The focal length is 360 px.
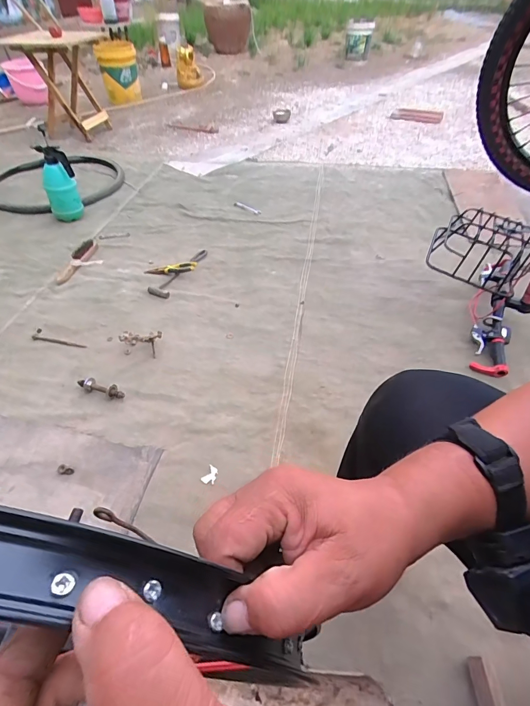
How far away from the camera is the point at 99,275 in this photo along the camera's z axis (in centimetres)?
128.3

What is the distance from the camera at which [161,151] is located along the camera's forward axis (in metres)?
2.20

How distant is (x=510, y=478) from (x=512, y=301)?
3.240ft

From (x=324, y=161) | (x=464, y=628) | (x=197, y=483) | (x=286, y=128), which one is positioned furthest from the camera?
(x=286, y=128)

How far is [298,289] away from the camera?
47.73 inches

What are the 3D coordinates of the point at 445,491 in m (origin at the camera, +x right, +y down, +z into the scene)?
(0.105, 0.081, 0.212)

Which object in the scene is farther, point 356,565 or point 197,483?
point 197,483

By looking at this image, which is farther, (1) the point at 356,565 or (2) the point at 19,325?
(2) the point at 19,325

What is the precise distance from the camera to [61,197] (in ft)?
4.90

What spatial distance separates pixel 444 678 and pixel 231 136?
265.3 centimetres

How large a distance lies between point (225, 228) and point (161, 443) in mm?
998

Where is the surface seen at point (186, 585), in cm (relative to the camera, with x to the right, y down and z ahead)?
(-3.5, 10.3, 16.2)

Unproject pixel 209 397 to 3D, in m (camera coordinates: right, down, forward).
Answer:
(-0.141, 0.113, 0.924)

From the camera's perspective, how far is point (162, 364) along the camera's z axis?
1006mm

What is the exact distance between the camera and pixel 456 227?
973 millimetres

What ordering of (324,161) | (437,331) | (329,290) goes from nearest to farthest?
(437,331) < (329,290) < (324,161)

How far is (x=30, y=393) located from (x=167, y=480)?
0.46 metres

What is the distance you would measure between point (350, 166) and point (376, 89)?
0.82 meters

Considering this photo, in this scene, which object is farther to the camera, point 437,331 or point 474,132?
point 474,132

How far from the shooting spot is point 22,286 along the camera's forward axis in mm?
1231

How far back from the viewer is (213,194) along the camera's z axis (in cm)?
174.0

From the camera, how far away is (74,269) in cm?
129.6

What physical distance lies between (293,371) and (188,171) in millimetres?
1526
